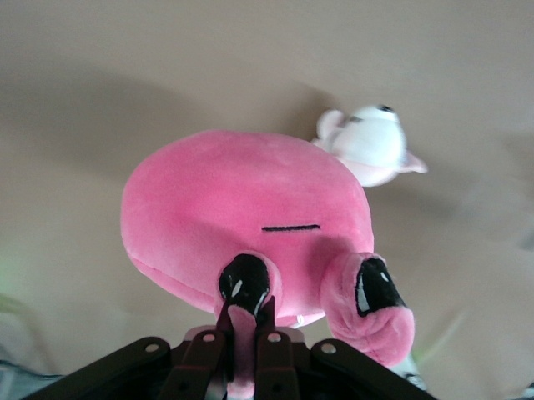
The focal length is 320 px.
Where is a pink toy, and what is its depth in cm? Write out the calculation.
Pixel: (242, 218)
Edges: (177, 295), (370, 219)
Size in pixels = √((370 − 177)² + (295 − 219)²) = 207 px
Actual size ≈ 11.4 cm
Distance from the camera = focal length × actual size / size in pixels = 320 × 11.4 / 207 = 17.6 cm
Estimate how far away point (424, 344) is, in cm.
91.7
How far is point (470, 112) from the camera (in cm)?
59.7
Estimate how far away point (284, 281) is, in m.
0.163
